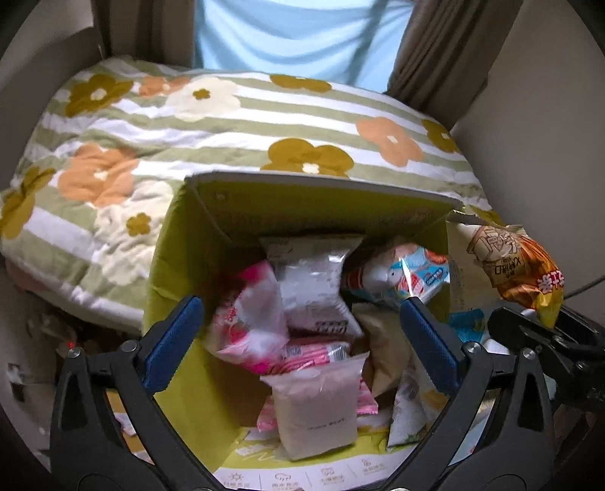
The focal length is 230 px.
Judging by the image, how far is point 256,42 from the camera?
912mm

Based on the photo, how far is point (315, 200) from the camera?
0.211 metres

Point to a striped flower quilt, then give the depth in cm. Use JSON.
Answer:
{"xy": [226, 125], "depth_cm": 65.5}

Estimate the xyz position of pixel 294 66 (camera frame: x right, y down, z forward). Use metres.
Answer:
(-0.049, -0.925, 1.061)

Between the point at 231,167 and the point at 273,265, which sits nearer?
the point at 273,265

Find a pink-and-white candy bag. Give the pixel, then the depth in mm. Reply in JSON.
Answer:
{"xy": [249, 313], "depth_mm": 178}

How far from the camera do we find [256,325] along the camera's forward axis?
0.177 m

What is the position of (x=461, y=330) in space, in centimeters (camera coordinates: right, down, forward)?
(11.0, 6.9, 12.3)

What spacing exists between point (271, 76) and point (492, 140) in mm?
1144

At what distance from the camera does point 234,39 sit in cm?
87.5

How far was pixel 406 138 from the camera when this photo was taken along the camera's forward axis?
839 millimetres

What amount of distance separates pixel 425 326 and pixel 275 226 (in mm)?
186

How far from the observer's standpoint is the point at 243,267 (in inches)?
10.36

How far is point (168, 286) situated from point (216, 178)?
0.304 ft

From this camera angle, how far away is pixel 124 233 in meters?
0.408

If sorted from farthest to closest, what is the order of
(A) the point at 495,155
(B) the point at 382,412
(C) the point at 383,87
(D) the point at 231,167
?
(C) the point at 383,87, (A) the point at 495,155, (D) the point at 231,167, (B) the point at 382,412

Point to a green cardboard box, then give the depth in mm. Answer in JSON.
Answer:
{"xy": [181, 241], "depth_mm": 169}

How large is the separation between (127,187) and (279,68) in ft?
3.429

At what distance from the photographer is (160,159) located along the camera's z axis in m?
0.550

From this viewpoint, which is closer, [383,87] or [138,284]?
[138,284]

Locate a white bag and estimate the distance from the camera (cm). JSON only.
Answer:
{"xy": [313, 286], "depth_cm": 19.1}
